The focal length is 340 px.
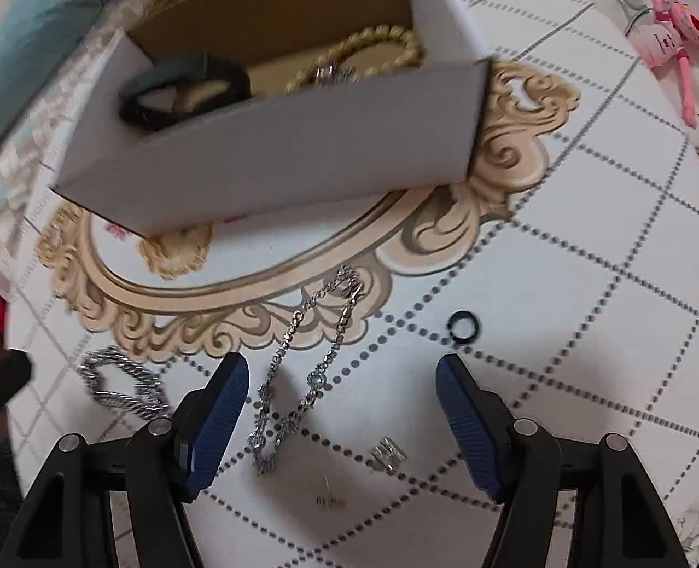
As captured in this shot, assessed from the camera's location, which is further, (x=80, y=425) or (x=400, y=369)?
(x=80, y=425)

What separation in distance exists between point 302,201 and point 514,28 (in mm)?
182

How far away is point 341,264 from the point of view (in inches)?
5.56

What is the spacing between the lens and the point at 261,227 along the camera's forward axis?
0.153 metres

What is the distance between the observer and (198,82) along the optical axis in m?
0.138

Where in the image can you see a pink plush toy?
(673, 32)

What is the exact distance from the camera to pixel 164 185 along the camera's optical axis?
0.118 m

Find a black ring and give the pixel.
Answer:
(463, 323)

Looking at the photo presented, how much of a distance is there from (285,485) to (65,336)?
0.589 ft

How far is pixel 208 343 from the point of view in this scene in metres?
0.146

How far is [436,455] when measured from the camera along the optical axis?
0.117m

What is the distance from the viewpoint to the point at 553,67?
0.464 feet

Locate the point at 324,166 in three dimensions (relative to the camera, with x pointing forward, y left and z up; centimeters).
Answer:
(12.0, 0.9, 4.4)

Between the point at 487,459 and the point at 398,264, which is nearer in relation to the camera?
the point at 487,459

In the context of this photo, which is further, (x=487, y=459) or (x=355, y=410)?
(x=355, y=410)

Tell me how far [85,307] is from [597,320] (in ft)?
0.920

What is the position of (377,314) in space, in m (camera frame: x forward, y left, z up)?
(0.134, -0.011, -0.012)

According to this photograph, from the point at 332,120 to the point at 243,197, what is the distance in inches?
2.35

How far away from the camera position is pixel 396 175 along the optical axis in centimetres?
13.0

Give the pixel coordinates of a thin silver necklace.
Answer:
[312,365]
